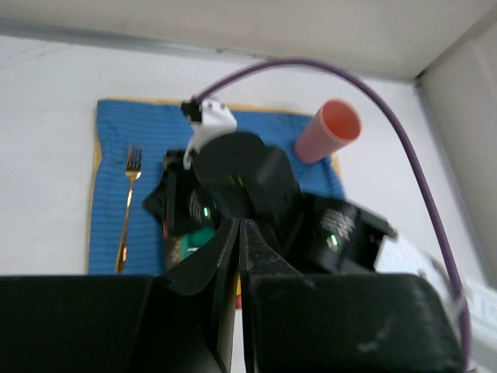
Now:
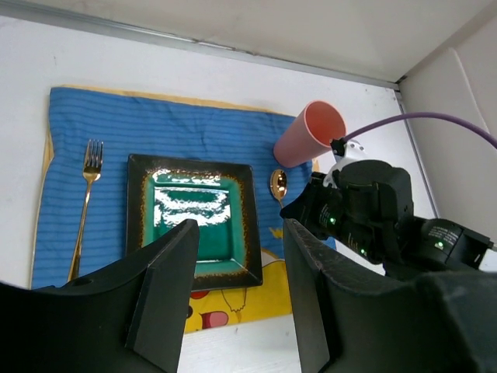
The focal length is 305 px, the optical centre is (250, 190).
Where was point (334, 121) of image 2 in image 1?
[350, 119]
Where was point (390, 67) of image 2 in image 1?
[408, 63]
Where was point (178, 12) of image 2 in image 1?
[203, 26]
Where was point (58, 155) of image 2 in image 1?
[105, 158]
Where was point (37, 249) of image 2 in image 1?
[91, 238]
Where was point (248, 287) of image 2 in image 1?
hidden
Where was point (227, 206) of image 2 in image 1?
hidden
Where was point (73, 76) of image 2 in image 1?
[115, 89]
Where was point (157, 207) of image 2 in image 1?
hidden
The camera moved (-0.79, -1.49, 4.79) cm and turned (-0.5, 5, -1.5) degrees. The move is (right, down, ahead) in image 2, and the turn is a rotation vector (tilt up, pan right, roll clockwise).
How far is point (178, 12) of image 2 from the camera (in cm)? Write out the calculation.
In image 1: (203, 26)
Lens distortion: small
Without the rotation = (203, 26) rotated by (0.5, -5, 1.5) degrees = (179, 18)
Disparity in y = 18 - 12 = 6 px, too small to triangulate
Estimated depth ≈ 55.1 cm
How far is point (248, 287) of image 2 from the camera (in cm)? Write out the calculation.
In image 1: hidden, so can't triangulate
Estimated depth ≈ 47.3 cm
